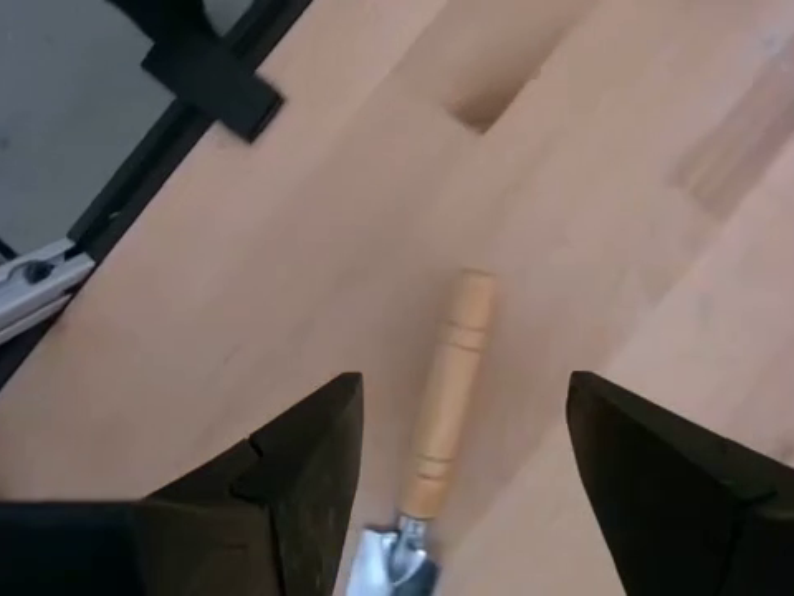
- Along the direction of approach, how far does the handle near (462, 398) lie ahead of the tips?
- Measured along the approach axis, the fingertips are short of the handle near (462, 398) by 8.4 cm.
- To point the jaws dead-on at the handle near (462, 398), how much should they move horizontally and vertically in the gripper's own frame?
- To line the gripper up with the handle near (462, 398) in its own frame, it should move 0.9 cm right and 5.2 cm down.
